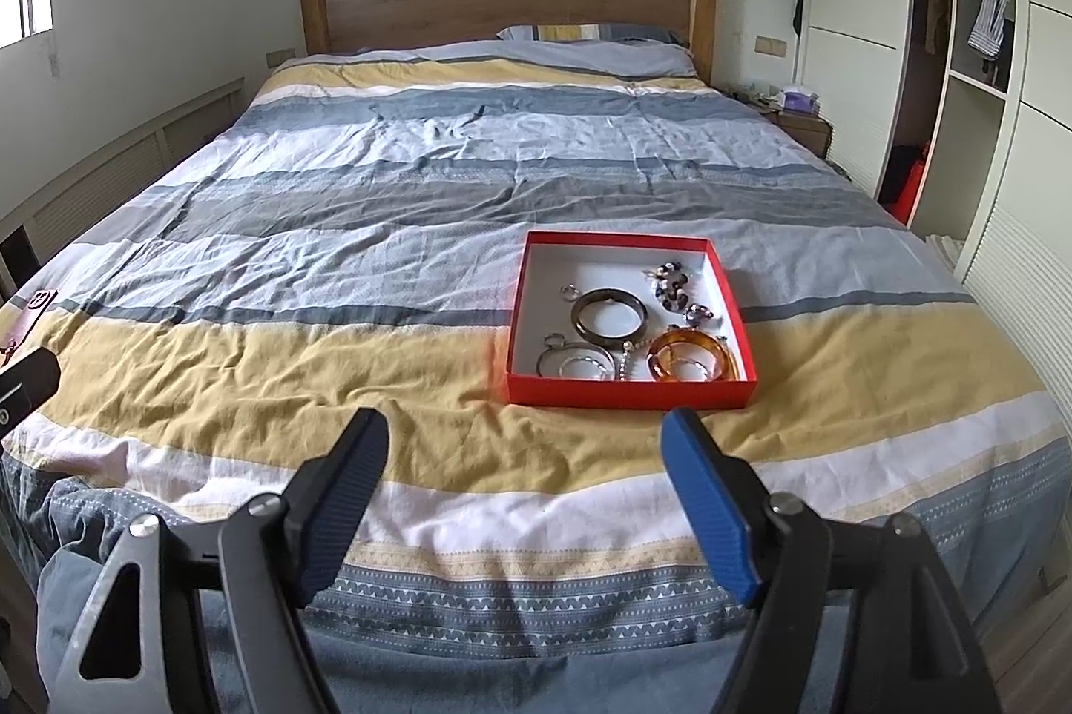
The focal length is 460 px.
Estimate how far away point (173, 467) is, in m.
0.283
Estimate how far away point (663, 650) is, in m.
0.196
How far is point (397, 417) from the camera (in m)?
0.338
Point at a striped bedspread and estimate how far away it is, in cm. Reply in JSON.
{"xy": [328, 262], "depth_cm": 52.8}
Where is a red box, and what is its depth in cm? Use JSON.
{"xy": [591, 262], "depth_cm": 51.4}
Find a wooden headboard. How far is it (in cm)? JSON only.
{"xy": [435, 4], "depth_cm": 167.6}
